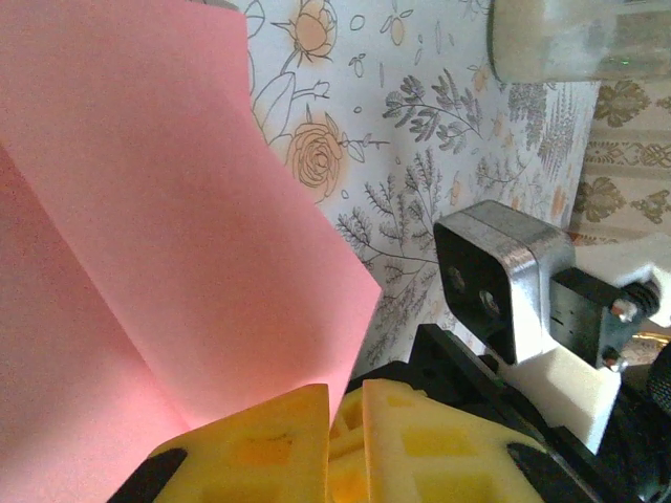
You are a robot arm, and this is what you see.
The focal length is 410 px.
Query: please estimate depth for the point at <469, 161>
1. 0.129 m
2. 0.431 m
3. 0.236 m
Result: 3
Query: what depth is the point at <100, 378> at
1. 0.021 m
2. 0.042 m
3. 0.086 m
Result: 3
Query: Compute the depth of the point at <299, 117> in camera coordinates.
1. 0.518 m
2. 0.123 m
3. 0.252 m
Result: 2
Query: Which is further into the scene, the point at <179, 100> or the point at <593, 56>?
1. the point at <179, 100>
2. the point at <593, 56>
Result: 2
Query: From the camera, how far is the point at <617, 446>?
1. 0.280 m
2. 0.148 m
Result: 2
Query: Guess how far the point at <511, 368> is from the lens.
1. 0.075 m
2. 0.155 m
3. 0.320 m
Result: 2
